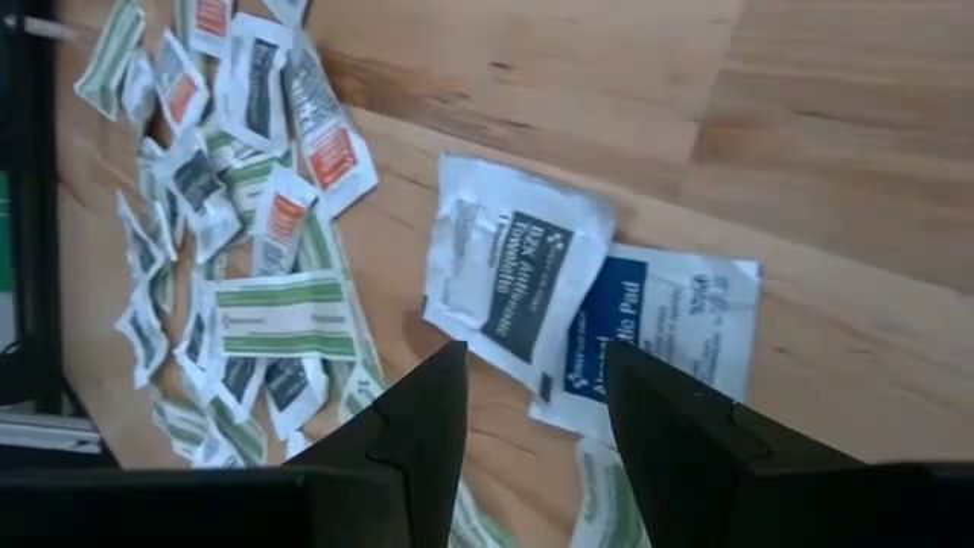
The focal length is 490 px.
**Which wording, farther from or closer to, turns 'the square white packet near x=184, y=168 is ___ the lens than the wipe packet near x=522, y=230' into an incorrect statement?
[a] closer to
[b] farther from**
a

**If this scene were split into depth-ordered layers for compositing, would the layer for the square white packet near x=184, y=168 sit above the layer for the wipe packet near x=522, y=230?
[a] no
[b] yes**
a

**Would a rightward swipe starting at the wipe packet near x=522, y=230, as seen by the camera, head toward the square white packet near x=184, y=168?
[a] no
[b] yes**
a

**Which one, the wipe packet near x=522, y=230 or the square white packet near x=184, y=168, is not the rightmost of the two?
[a] the square white packet
[b] the wipe packet**
a

